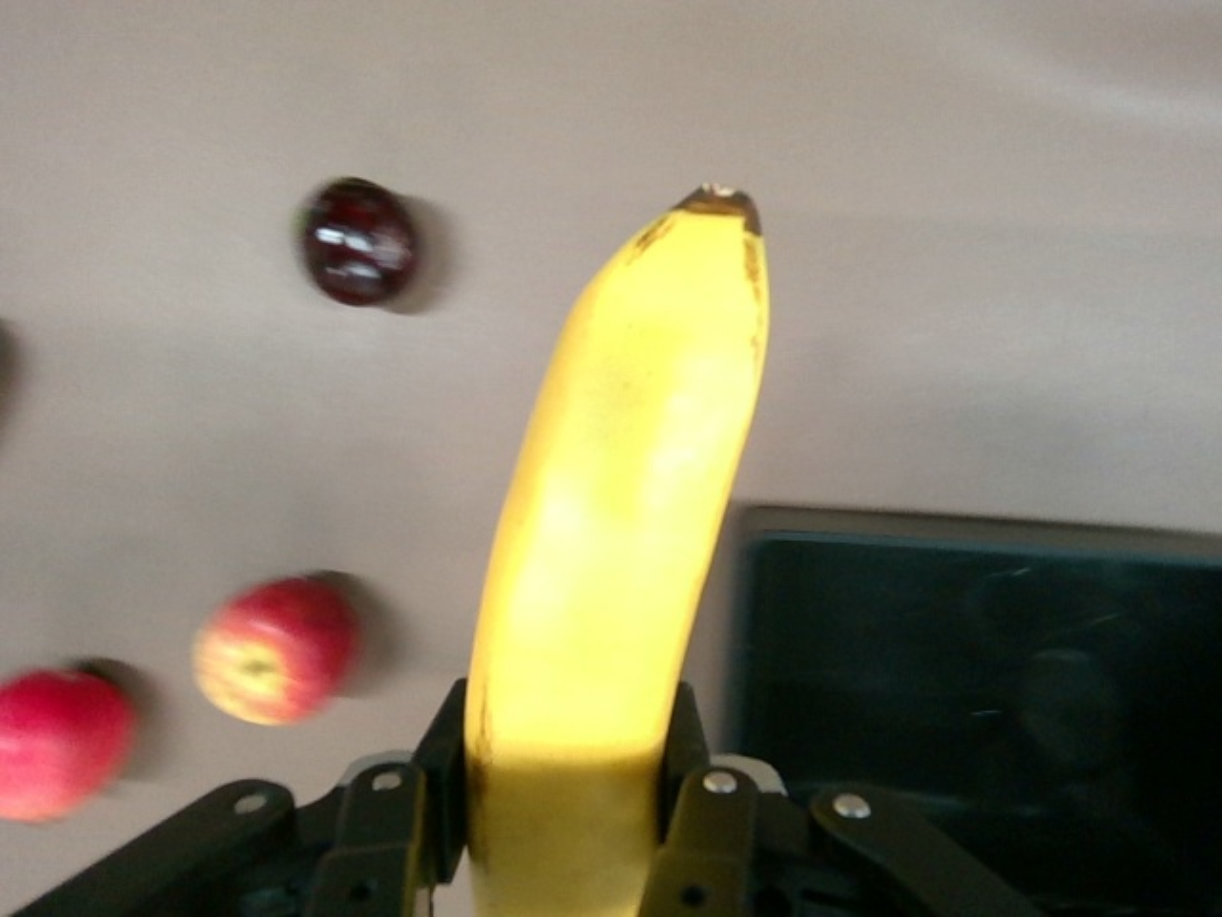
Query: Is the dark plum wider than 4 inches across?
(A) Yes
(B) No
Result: (B) No
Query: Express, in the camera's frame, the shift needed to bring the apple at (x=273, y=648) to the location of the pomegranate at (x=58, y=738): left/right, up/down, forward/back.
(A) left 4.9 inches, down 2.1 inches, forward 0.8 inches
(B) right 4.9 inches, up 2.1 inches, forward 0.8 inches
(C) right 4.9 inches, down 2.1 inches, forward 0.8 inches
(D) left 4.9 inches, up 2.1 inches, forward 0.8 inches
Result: (A) left 4.9 inches, down 2.1 inches, forward 0.8 inches
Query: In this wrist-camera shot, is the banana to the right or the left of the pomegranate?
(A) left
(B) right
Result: (B) right
